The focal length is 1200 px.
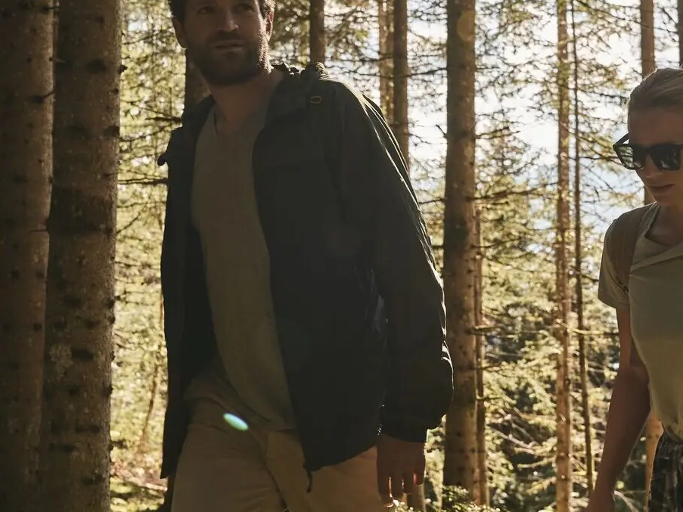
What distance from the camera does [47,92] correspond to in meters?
9.29

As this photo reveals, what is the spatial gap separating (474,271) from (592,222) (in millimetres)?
8029

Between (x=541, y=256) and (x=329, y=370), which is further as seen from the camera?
(x=541, y=256)

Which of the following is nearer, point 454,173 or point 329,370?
point 329,370

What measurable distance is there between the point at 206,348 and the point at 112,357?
3.36m

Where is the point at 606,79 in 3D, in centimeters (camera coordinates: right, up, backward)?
(427, 285, -1908)

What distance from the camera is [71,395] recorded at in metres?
6.71

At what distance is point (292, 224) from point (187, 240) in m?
0.40

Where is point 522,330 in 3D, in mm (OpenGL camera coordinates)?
(3147, -1287, -20753)

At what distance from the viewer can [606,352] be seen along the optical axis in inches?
1086

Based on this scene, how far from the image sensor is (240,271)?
348 centimetres

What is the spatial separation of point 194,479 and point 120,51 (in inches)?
155

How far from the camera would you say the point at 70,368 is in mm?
6686

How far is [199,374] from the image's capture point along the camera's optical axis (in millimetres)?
3564

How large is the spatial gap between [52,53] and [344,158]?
859 centimetres

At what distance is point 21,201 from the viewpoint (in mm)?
9531

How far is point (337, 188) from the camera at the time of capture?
3.43 m

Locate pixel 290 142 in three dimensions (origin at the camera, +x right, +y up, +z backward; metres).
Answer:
(-0.15, 0.33, -3.44)

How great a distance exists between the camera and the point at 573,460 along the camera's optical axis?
914 inches

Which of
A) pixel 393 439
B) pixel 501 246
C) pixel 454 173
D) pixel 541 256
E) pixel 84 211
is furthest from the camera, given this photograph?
pixel 541 256

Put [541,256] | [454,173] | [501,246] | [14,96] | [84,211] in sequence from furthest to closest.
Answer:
1. [541,256]
2. [501,246]
3. [454,173]
4. [14,96]
5. [84,211]

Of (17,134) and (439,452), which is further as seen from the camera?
(439,452)

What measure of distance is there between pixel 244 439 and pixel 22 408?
6.95 metres
